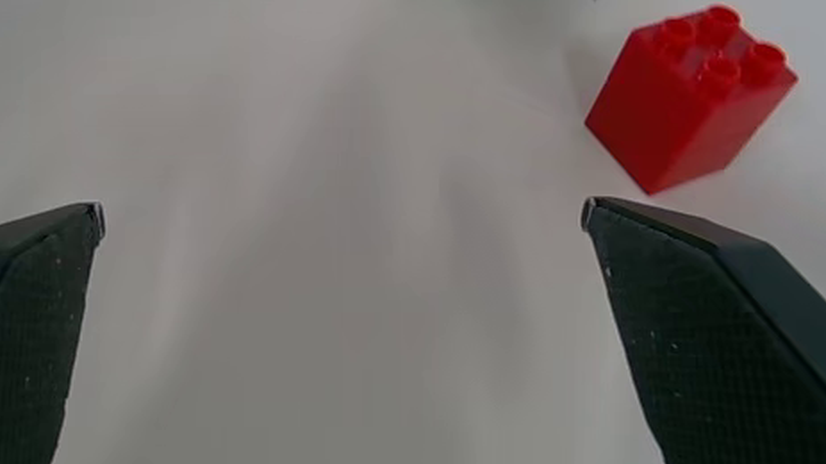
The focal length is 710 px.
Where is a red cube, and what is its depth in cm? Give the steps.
Position in the image: (694, 84)
Edge pixels: (623, 164), (741, 28)
Size in pixels = √((741 − 623)² + (164 − 28)²) = 180 px
Real size ≈ 4.8 cm
Depth = focal length × real size ÷ size in pixels = 710 × 4.8 ÷ 180 = 18.9 cm
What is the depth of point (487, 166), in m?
0.208
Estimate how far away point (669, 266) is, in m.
0.081
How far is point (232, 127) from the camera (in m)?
0.208
